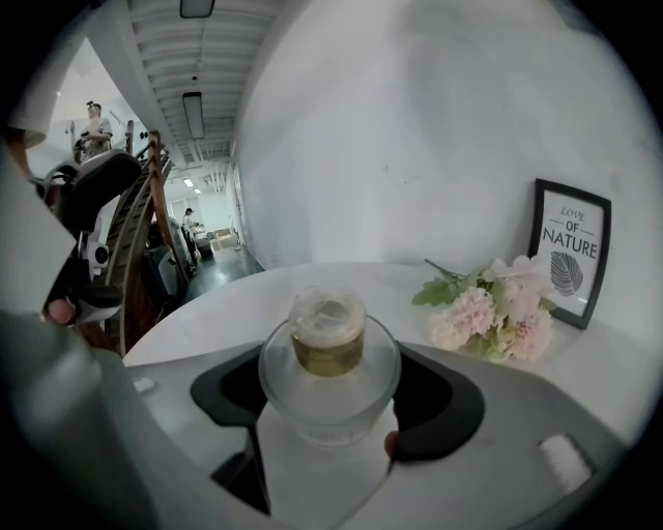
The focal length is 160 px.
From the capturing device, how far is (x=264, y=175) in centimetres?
114.8

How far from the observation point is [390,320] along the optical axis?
0.17 meters

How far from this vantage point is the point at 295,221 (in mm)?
893

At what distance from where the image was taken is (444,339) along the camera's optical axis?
121 millimetres

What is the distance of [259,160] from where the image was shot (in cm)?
118.1

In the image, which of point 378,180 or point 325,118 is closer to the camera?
point 378,180

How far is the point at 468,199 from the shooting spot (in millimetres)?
234

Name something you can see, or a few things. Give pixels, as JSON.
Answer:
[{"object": "small bottle", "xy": [326, 349]}]

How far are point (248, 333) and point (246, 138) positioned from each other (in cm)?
226.1

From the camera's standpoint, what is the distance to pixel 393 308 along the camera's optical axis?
189 mm

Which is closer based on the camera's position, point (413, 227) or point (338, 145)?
point (413, 227)

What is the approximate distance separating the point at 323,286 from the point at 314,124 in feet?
2.17

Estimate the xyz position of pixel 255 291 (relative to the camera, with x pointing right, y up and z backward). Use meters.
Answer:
(-0.133, -0.048, -0.256)

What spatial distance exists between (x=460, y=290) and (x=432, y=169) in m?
0.26

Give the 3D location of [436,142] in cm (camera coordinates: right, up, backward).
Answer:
(22.0, 25.5, -24.2)

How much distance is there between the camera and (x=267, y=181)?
3.679ft

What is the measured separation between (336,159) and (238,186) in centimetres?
275.4

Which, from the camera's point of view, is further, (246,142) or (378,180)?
(246,142)
